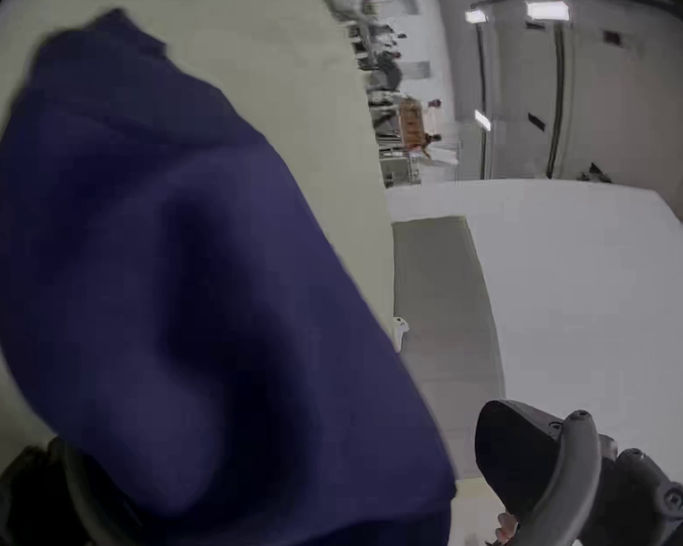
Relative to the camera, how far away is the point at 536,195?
4.014 ft

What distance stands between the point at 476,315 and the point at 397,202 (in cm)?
84.8

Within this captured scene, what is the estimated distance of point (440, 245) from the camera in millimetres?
1032

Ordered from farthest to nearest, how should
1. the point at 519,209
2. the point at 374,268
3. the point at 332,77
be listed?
the point at 519,209
the point at 374,268
the point at 332,77

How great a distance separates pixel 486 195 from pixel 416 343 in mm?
1072

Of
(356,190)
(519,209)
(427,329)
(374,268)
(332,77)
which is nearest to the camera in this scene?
(332,77)

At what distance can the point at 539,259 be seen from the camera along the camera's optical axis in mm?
938

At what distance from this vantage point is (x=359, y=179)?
1.652 feet

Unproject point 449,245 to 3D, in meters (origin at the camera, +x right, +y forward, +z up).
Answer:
(0.465, 1.023, 0.123)

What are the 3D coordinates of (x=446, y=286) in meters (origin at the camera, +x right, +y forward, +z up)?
(0.398, 0.898, -0.050)

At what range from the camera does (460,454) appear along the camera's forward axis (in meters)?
0.551

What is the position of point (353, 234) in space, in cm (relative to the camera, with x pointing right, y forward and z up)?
(2.1, 43.3, 6.6)

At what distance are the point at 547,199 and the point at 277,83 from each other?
1.690 meters

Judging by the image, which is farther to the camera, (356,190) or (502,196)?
(502,196)

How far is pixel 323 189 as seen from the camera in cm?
28.8

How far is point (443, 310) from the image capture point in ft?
2.762

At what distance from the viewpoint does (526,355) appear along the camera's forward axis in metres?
0.695

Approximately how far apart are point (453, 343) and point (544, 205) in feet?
3.709

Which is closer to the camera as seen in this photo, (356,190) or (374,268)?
(356,190)

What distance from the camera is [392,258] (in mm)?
1077

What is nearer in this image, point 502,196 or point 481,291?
point 481,291

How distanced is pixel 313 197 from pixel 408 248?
87.3 centimetres

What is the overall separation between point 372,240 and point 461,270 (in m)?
0.501
